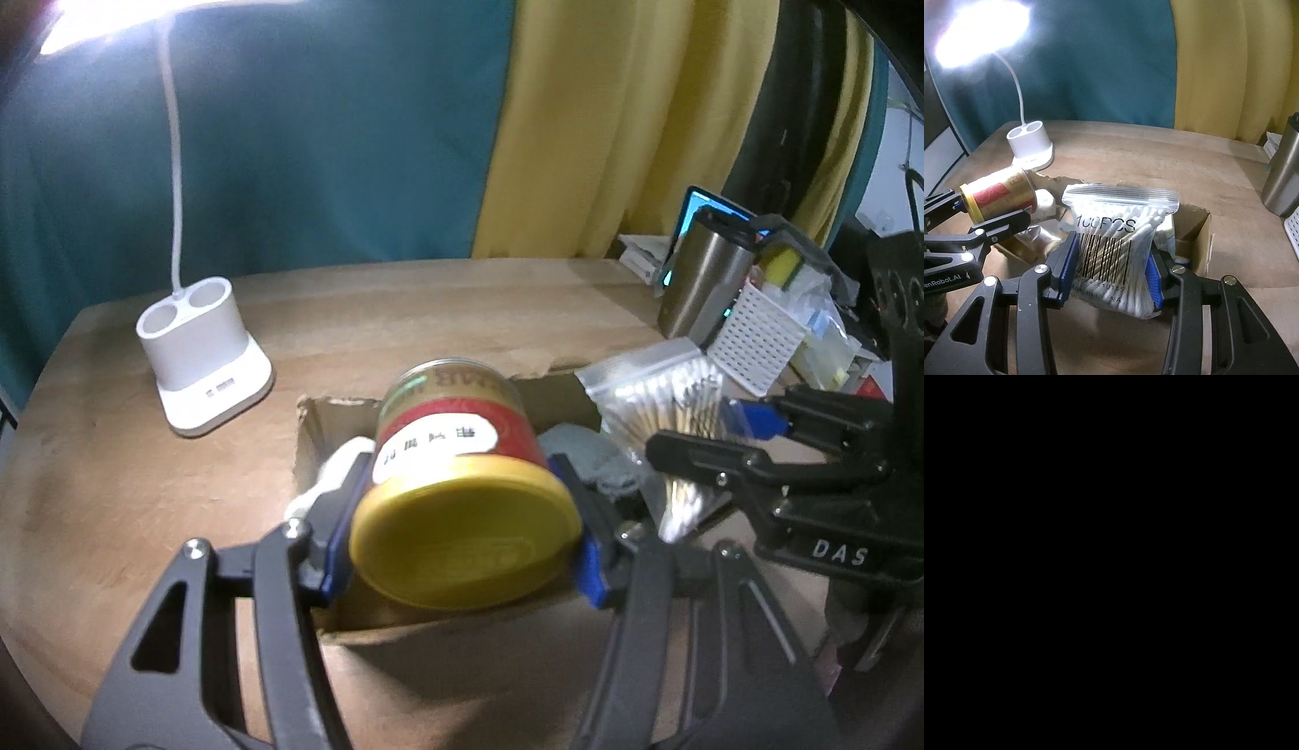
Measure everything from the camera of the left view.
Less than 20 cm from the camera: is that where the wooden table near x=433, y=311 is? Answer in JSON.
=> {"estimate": false}
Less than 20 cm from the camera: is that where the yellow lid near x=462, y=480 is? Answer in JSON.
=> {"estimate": true}
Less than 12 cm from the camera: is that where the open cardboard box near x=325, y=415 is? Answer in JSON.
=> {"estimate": false}
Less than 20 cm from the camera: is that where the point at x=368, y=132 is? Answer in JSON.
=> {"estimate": false}
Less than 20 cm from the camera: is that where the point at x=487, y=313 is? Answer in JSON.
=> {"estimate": false}
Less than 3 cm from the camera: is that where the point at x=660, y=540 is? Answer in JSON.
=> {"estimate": false}
